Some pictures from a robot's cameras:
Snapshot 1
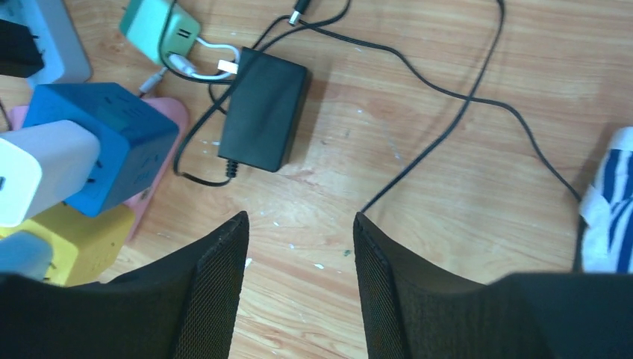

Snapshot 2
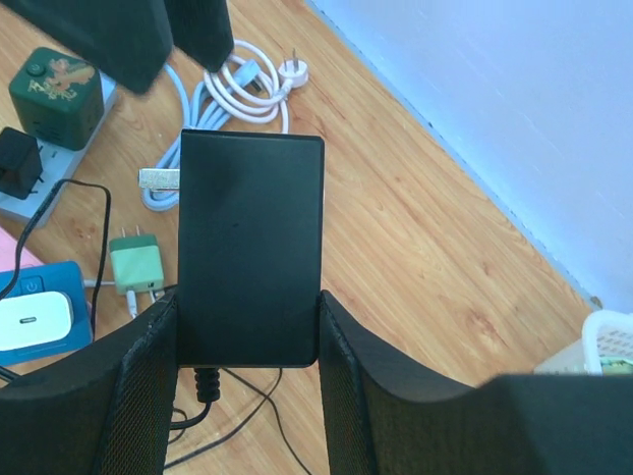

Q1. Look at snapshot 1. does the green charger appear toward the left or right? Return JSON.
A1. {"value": "left"}

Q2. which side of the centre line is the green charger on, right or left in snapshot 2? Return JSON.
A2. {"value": "left"}

